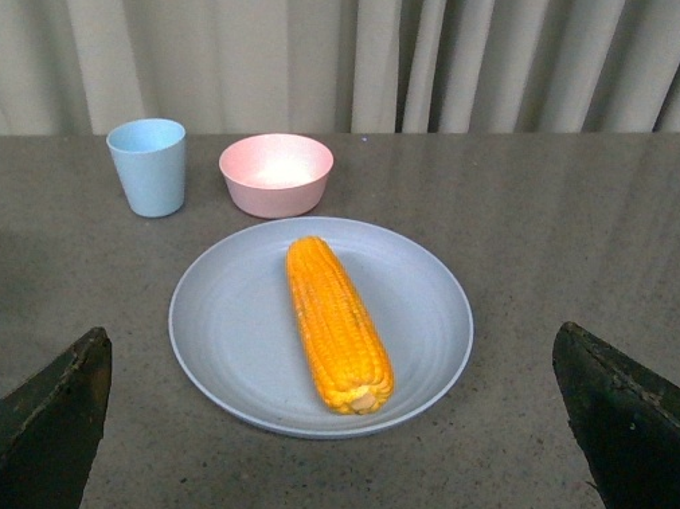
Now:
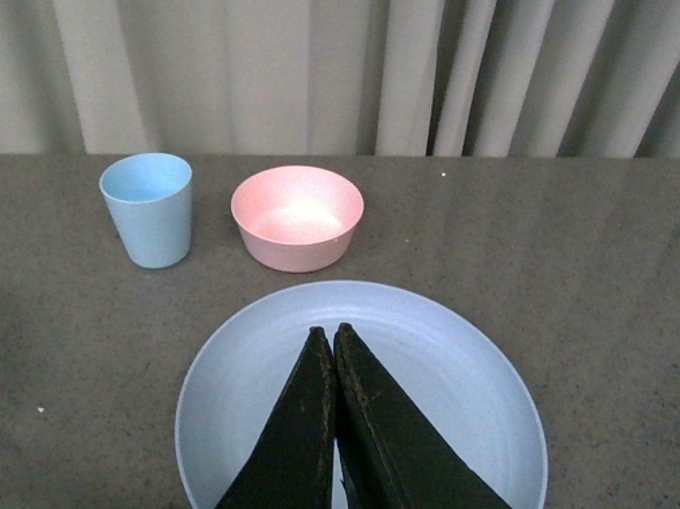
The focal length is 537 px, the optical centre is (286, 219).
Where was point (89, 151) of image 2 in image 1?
[95, 130]
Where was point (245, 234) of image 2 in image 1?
[230, 183]
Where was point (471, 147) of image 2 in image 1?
[435, 124]
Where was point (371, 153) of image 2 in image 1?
[347, 131]
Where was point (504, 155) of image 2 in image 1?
[465, 130]
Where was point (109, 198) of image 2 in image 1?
[114, 150]
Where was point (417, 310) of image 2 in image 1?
[375, 239]
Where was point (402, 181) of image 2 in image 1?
[372, 152]
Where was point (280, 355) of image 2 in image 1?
[258, 275]
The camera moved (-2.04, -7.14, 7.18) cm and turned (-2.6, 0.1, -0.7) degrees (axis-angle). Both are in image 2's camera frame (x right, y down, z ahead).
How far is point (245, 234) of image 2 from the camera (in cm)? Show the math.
Same point in image 1: (230, 183)
Lens distortion: small
Without the rotation = (230, 183) rotated by (2.6, -0.1, 0.7) degrees = (229, 158)
Disparity in y = 158 − 234 = -76 px
Pixels from centre = 158 − 219 = -61 px
Depth = (focal length × move down − pixels from centre × move ahead) / disparity = (537 × (-7.14) − (-61) × 7.18) / (-76) = (-3834.18 − (-437.98)) / (-76) = -3396.2 / (-76) = 44.7 cm
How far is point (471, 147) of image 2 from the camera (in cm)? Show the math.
Same point in image 1: (435, 124)
Lens distortion: small
Without the rotation = (435, 124) rotated by (2.6, -0.1, 0.7) degrees = (437, 101)
Disparity in y = 101 − 147 = -46 px
Pixels from centre = 101 − 219 = -118 px
Depth = (focal length × move down − pixels from centre × move ahead) / disparity = (537 × (-7.14) − (-118) × 7.18) / (-46) = (-3834.18 − (-847.24)) / (-46) = -2986.94 / (-46) = 64.9 cm
